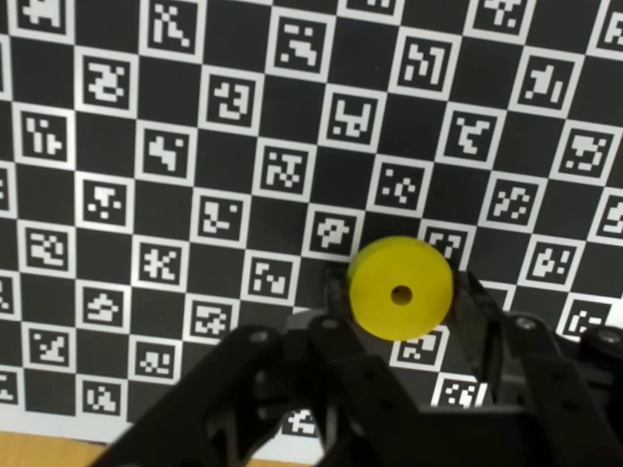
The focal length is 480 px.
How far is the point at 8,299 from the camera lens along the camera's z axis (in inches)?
6.88

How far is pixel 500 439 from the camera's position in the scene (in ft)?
0.289

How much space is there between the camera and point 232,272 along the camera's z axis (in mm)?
172

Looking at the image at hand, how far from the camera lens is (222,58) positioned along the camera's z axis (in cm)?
15.0

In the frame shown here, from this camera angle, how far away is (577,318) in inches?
6.98

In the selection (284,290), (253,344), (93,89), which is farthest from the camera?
(284,290)

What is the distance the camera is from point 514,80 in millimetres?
152

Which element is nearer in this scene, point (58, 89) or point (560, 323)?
point (58, 89)

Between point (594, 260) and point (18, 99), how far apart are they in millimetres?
203

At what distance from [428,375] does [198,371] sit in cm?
10.9

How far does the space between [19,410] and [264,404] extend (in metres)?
0.130

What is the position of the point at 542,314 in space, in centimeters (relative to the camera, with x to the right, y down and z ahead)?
(8.6, 3.0, 17.7)

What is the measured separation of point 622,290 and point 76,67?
0.665ft

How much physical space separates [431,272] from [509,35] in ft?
0.256

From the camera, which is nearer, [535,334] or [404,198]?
[535,334]

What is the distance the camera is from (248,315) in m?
0.177

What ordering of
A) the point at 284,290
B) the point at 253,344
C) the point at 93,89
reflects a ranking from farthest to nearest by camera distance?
the point at 284,290 > the point at 93,89 > the point at 253,344

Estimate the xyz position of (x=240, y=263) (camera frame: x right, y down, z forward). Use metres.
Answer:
(-0.025, 0.011, 0.171)

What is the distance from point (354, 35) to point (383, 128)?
3.0 centimetres

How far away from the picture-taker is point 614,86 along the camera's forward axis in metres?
0.153

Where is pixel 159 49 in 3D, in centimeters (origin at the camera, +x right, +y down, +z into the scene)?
(-4.8, -5.8, 15.0)

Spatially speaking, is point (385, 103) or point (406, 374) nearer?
point (385, 103)

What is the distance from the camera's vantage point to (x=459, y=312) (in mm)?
155
